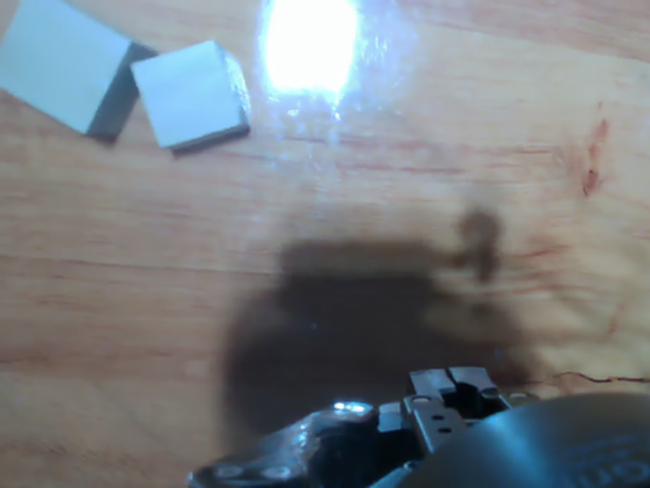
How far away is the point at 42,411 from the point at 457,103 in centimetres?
35.6

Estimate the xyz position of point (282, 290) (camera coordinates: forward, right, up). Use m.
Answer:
(0.425, -0.030, -0.032)

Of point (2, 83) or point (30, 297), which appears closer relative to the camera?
point (2, 83)

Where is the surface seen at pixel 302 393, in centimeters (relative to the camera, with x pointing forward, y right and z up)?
(43.7, -1.6, -10.7)

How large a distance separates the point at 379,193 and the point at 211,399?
0.616ft

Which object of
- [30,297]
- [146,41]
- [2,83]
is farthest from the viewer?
[30,297]

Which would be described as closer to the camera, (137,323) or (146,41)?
(146,41)

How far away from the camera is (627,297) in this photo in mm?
429

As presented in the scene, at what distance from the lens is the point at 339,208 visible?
1.362 ft

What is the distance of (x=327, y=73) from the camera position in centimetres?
40.0

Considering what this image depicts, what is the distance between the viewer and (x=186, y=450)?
444 mm

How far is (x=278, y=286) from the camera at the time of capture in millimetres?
424

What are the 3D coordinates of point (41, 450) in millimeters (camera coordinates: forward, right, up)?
(443, -202, -147)

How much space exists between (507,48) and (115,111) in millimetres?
250

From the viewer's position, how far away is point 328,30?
0.40 meters

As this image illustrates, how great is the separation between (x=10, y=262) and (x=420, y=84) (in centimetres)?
29.8

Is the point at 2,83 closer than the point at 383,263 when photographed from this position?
Yes

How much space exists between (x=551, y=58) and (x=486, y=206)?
0.10 m

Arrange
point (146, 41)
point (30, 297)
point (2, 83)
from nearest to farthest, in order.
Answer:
1. point (2, 83)
2. point (146, 41)
3. point (30, 297)

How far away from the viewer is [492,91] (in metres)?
0.40

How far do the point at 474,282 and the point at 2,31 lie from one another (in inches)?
13.71

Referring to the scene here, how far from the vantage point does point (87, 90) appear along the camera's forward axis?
34.4cm

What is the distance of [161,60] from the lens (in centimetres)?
35.2
